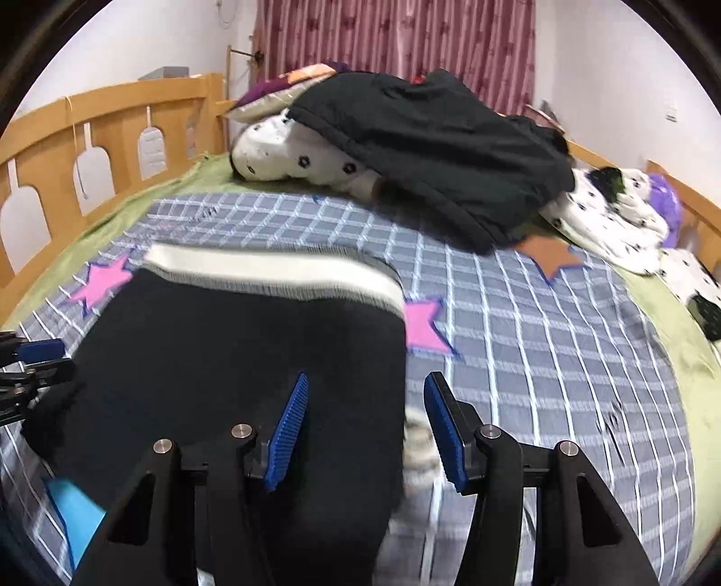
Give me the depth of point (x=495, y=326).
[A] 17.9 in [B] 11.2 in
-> [B]
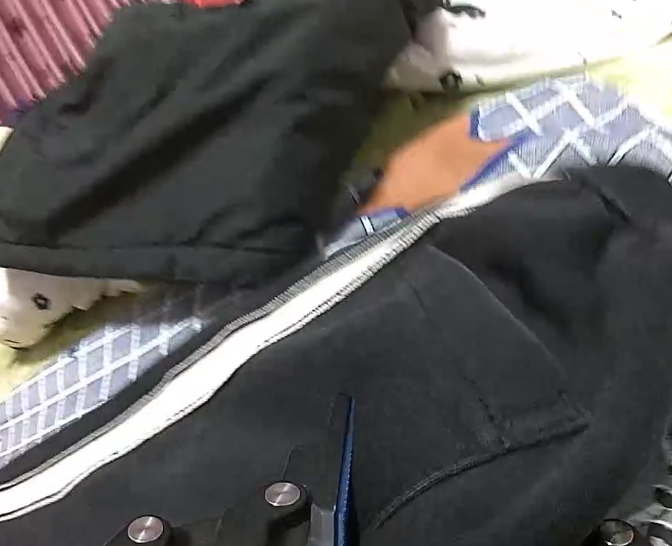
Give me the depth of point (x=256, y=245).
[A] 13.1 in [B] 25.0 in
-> [A]
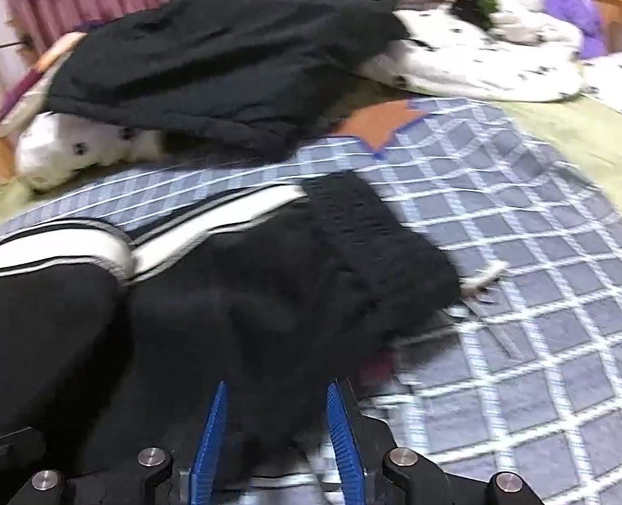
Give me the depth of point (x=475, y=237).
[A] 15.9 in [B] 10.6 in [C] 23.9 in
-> [B]
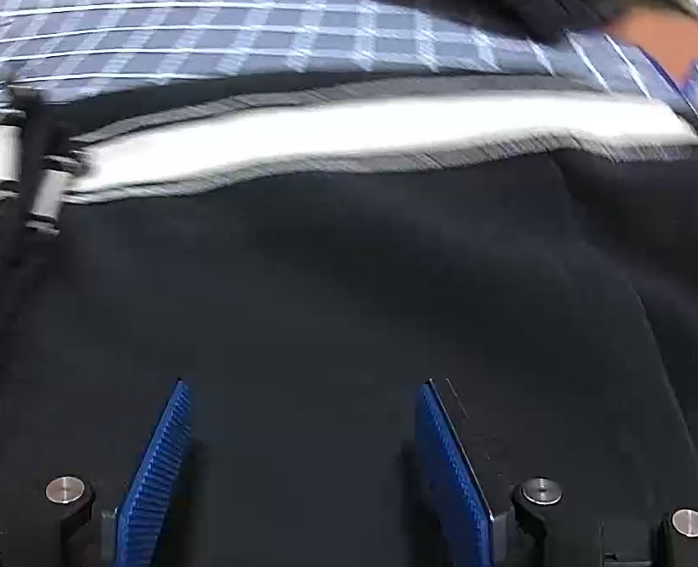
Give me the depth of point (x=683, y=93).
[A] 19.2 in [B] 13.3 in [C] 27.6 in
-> [B]
